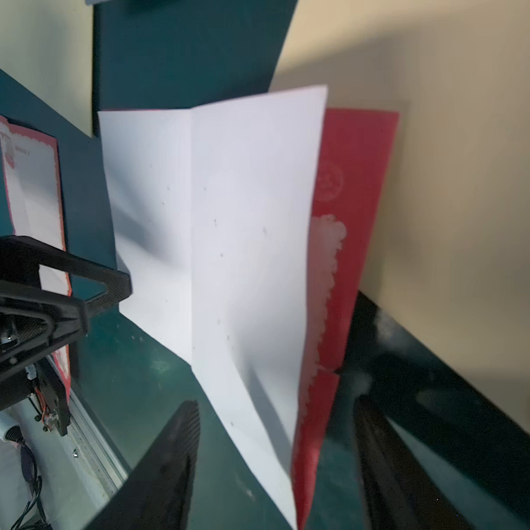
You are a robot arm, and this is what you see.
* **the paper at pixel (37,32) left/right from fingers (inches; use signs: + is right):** -6
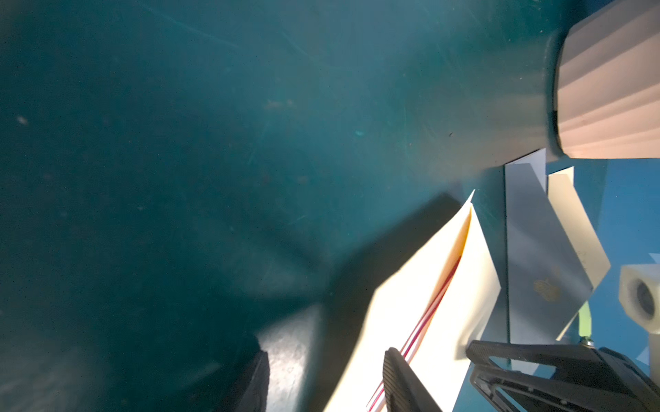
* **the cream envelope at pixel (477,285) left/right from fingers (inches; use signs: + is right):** 5
